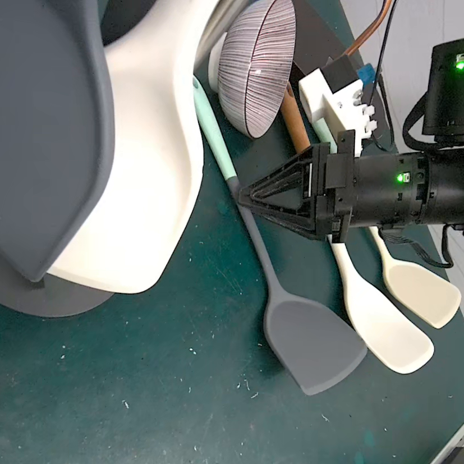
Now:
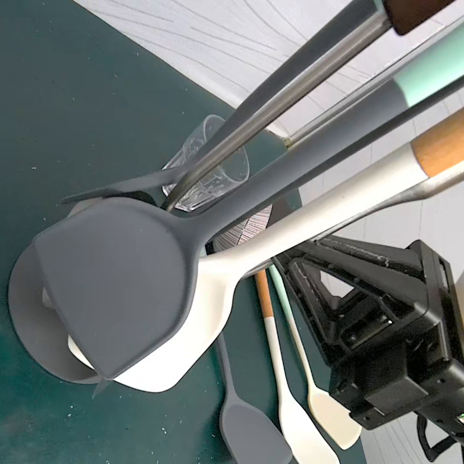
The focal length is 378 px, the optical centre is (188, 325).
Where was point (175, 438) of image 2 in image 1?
[209, 357]
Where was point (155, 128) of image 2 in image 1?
out of view
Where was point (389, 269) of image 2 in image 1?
moved
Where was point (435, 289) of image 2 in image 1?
moved
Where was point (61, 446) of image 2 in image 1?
[59, 395]
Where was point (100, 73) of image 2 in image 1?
out of view
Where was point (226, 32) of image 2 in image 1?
out of view
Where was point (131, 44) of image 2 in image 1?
out of view
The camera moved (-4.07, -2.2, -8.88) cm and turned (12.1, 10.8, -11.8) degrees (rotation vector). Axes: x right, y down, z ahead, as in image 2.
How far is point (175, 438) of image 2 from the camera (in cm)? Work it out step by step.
Same point in image 1: (209, 357)
Lens distortion: small, but non-square pixels can throw off triangulation
Depth ≈ 39.6 cm
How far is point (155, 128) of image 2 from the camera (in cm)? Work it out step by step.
Same point in image 1: out of view, so can't triangulate
Depth ≈ 50.0 cm
